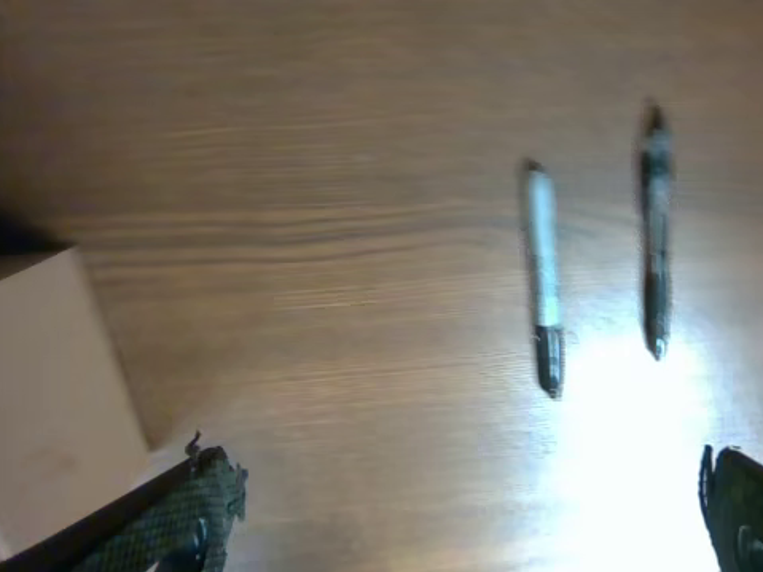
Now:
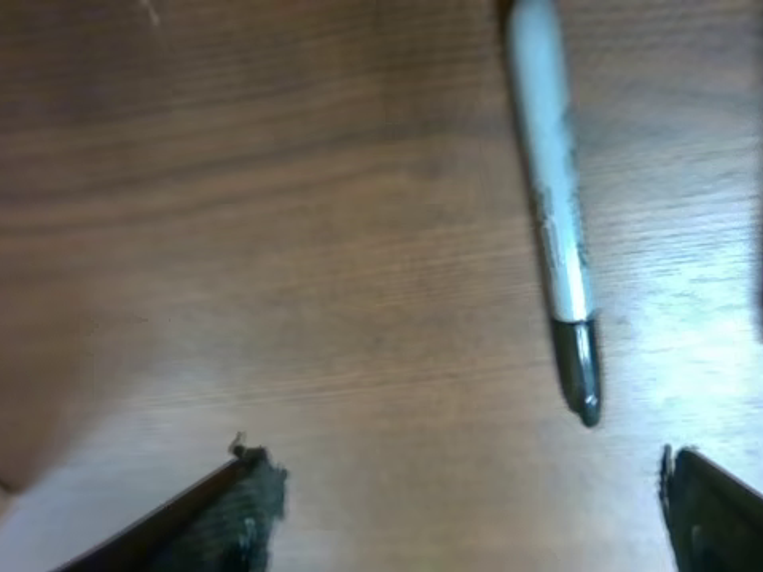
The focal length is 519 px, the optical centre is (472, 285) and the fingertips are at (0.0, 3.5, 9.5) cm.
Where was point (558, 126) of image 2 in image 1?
[547, 227]
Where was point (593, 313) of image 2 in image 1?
[558, 323]
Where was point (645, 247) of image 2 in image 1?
[583, 289]
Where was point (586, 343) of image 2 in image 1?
[554, 341]
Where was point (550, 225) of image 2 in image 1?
[540, 274]
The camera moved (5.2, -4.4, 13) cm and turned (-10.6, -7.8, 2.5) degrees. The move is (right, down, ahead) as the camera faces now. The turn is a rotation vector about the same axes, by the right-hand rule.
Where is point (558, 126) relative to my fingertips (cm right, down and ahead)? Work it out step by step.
Match in image 1: (547, 227)
Lens distortion: small
With the camera's turn undone = (547, 227) rotated by (10.6, 7.8, -2.5) degrees = (621, 118)
Parallax in x = 621 - 558 = 63 px
Pixels from centre = 621 - 472 = 149 px
Depth = (focal length * move right - pixels from centre * move ahead) / parallax = (519 * 5.2 - 149 * 13) / 63 = (2698.8 - 1937) / 63 = 761.8 / 63 = 12.1 cm
Right of the camera = (x - centre x) * depth / focal length = (558 - 472) * 12.1 / 519 = 2.0 cm
Down from the camera = (y - centre y) * depth / focal length = (126 - 285) * 12.1 / 519 = -3.7 cm
From the fingertips = (right, down, depth) - fingertips = (2.0, -3.7, 12.1) - (0.0, 3.5, 9.5) = (2.0, -7.2, 2.6) cm
Would closing now pinch that exact spot? no
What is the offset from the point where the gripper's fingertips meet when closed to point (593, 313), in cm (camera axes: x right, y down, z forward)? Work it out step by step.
Match in image 1: (558, 323)
Lens distortion: small
With the camera's turn undone = (558, 323) rotated by (10.6, 7.8, -2.5) degrees = (633, 221)
Parallax in y = 221 - 313 = -92 px
Pixels from centre = 221 - 285 = -64 px
Depth = (focal length * move down - pixels from centre * move ahead) / parallax = (519 * (-4.4) - (-64) * 13) / (-92) = (-2283.6 - (-832)) / (-92) = -1451.6 / (-92) = 15.8 cm
Right of the camera = (x - centre x) * depth / focal length = (593 - 472) * 15.8 / 519 = 3.7 cm
Down from the camera = (y - centre y) * depth / focal length = (313 - 285) * 15.8 / 519 = 0.9 cm
From the fingertips = (right, down, depth) - fingertips = (3.7, 0.9, 15.8) - (0.0, 3.5, 9.5) = (3.7, -2.6, 6.3) cm
Would closing now pinch that exact spot? no
